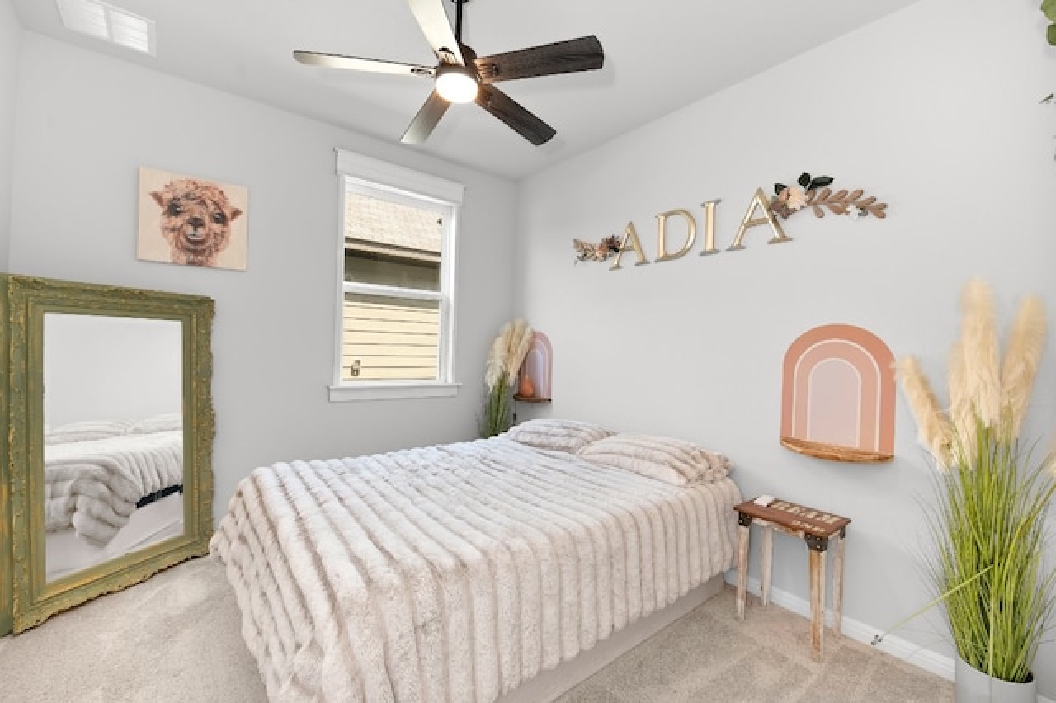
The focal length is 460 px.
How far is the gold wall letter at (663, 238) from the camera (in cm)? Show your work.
Edge pixels: (676, 208), (676, 259)
Real size ≈ 32.7 cm
Size in the image = 259 - 208 = 51 px
Distance = focal length · real size / size in the image = 460 · 32.7 / 51 = 294.9 cm
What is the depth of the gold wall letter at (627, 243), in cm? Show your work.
Edge pixels: (633, 221), (611, 270)
Real size ≈ 37.1 cm
Size in the image = √((633 - 611)² + (270 - 221)²) = 54 px
Distance = focal length · real size / size in the image = 460 · 37.1 / 54 = 316.0 cm
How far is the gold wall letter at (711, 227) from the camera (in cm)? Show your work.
Edge pixels: (711, 200), (710, 254)
Real size ≈ 33.0 cm
Size in the image = √((711 - 710)² + (254 - 200)²) = 54 px
Distance = focal length · real size / size in the image = 460 · 33.0 / 54 = 281.1 cm
